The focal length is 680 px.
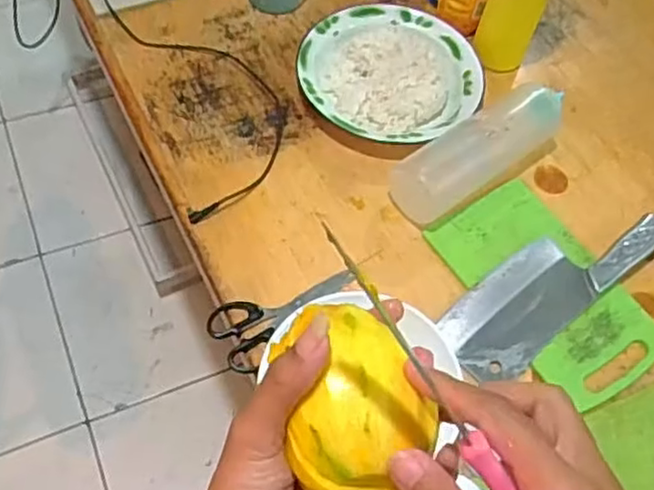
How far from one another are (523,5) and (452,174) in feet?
0.789

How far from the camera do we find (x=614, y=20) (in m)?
0.924

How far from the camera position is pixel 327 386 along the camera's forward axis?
32.2 centimetres

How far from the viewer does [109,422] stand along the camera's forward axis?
4.449 ft

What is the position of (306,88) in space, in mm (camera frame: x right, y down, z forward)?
(-23, -176, 765)

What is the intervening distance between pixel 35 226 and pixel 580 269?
1.276 meters

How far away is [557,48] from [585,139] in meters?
0.155

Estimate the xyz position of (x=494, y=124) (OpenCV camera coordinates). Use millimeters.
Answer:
(173, -124, 703)

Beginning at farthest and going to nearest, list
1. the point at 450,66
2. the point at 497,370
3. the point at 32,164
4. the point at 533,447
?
1. the point at 32,164
2. the point at 450,66
3. the point at 497,370
4. the point at 533,447

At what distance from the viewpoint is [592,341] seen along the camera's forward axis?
662 millimetres

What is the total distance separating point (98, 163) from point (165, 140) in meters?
0.969

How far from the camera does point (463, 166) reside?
0.694 meters

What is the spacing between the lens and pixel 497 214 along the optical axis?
0.728 meters

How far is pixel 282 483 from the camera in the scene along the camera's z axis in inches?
13.05

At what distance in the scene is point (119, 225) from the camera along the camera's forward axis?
157.2 cm

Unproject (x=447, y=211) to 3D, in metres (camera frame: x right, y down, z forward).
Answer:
(0.125, -0.035, 0.710)

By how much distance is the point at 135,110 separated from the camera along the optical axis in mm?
769

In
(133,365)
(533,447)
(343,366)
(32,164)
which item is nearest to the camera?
(533,447)

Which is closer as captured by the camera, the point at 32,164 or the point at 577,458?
the point at 577,458

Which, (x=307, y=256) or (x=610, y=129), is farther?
(x=610, y=129)

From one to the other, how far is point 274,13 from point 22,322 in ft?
3.115

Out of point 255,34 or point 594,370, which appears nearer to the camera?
point 594,370

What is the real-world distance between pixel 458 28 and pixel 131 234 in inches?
38.18
